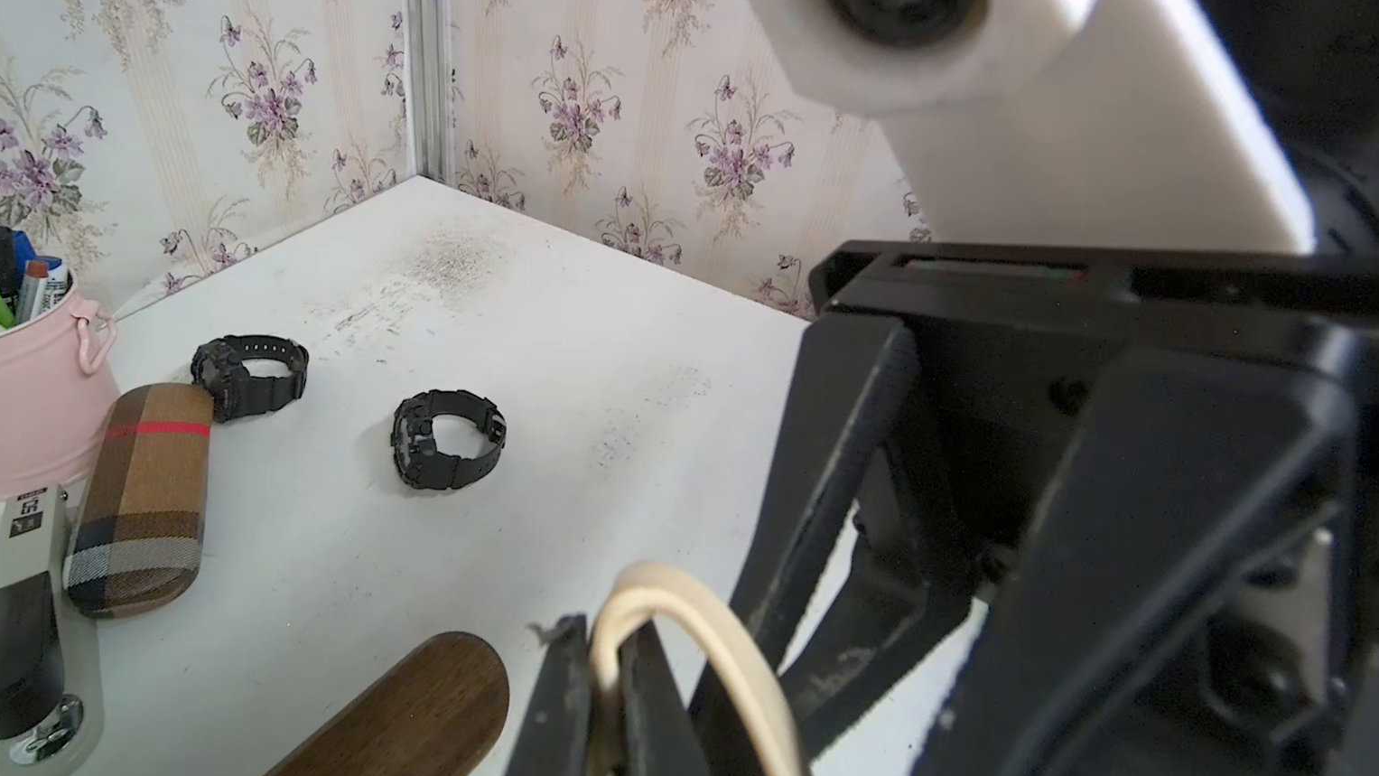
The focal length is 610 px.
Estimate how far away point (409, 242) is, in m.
0.685
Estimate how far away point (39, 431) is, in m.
0.372
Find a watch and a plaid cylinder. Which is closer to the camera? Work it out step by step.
Watch: at (242, 393), depth ≈ 43.4 cm
Plaid cylinder: at (134, 559), depth ≈ 33.1 cm
Comparison: 33.1 < 43.4
Closer to the camera: plaid cylinder
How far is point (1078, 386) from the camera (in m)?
0.094
